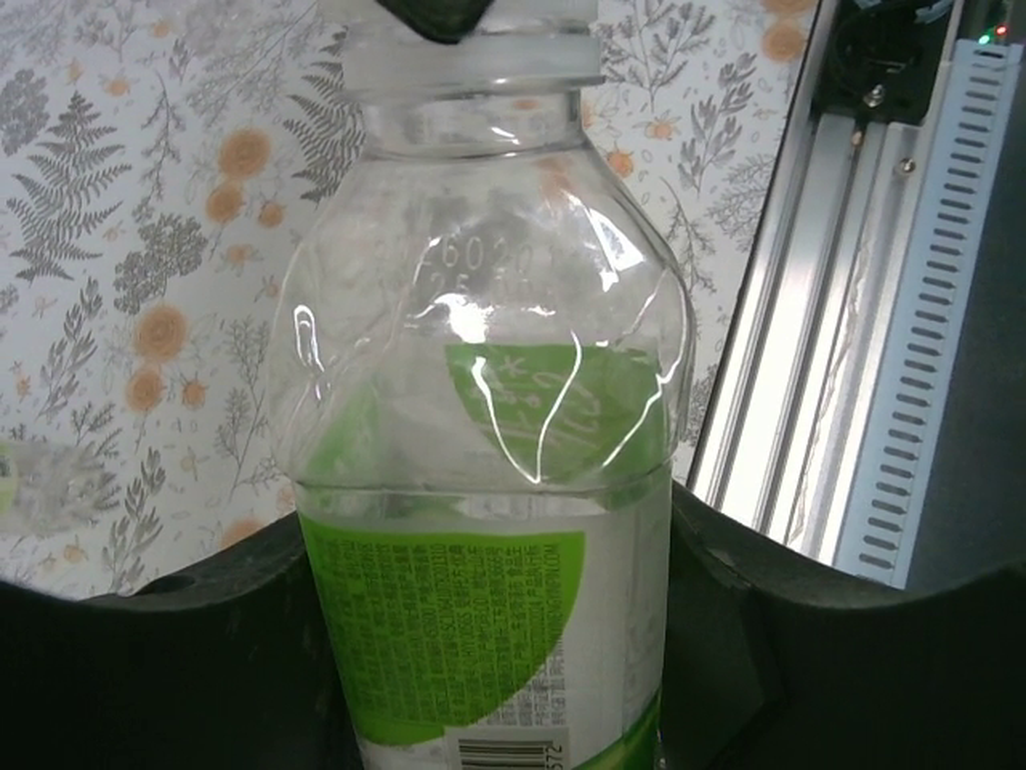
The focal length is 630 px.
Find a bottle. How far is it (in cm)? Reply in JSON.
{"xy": [55, 488], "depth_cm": 43.8}
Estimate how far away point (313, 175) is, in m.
0.457
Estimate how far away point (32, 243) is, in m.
0.477
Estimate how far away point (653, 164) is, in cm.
42.6
